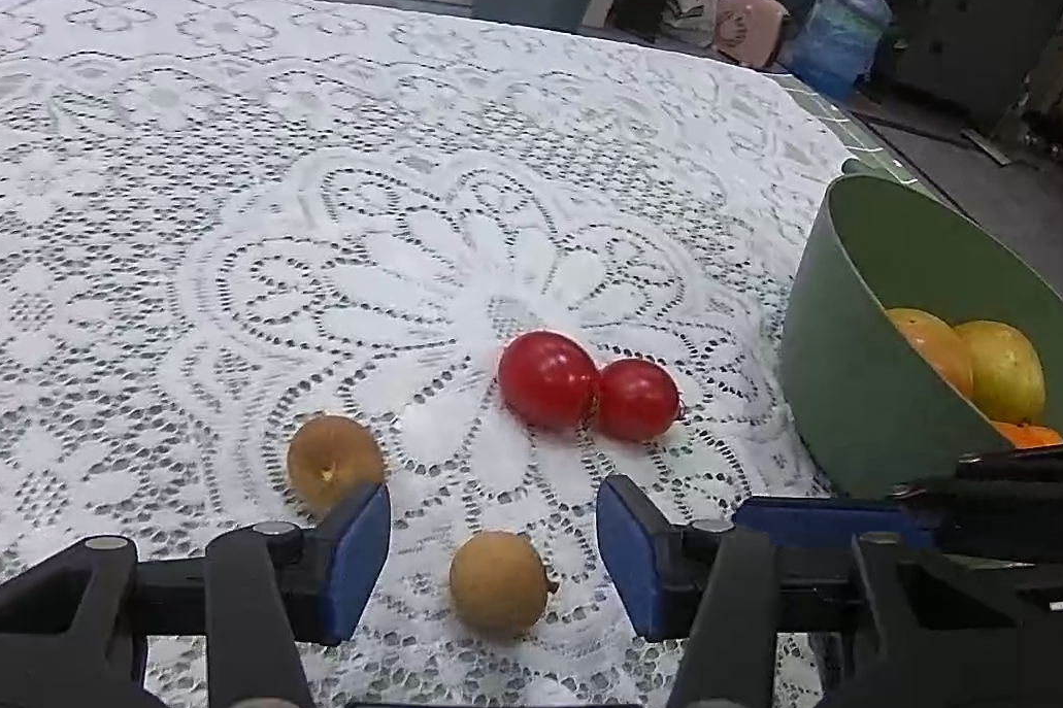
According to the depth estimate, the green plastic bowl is 25.1 cm from the camera.
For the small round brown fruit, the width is 2.7 cm.
